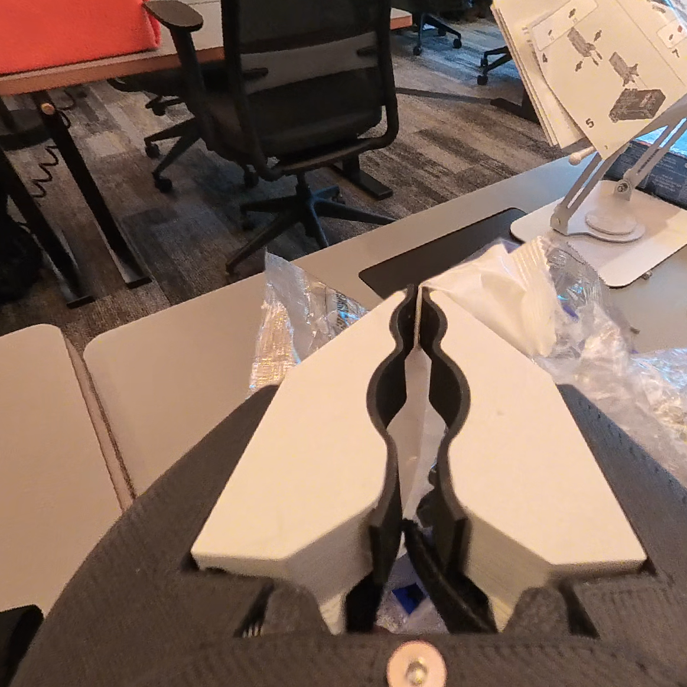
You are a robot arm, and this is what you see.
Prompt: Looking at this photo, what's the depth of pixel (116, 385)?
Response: ~45.8 centimetres.

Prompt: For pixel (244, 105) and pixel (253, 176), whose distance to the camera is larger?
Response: Pixel (253, 176).

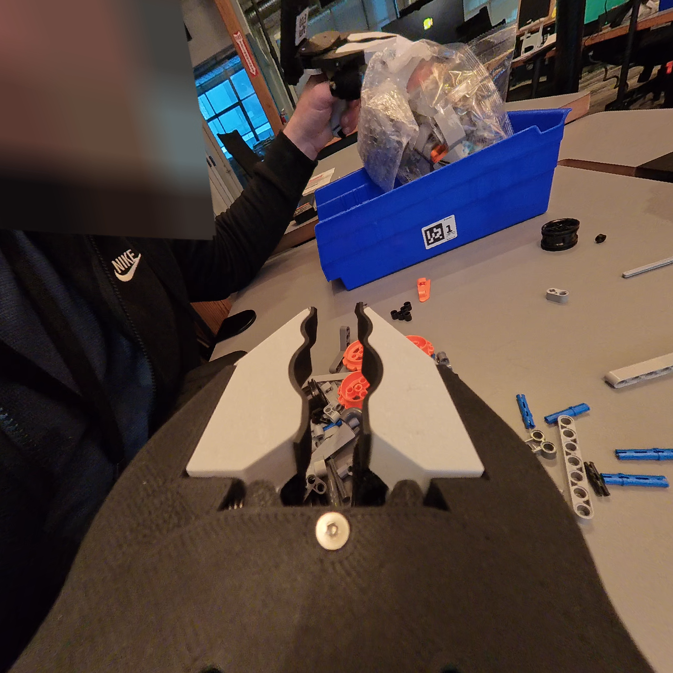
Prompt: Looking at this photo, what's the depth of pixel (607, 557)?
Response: ~12.5 centimetres.

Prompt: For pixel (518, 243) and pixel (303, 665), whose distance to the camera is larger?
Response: Pixel (518, 243).

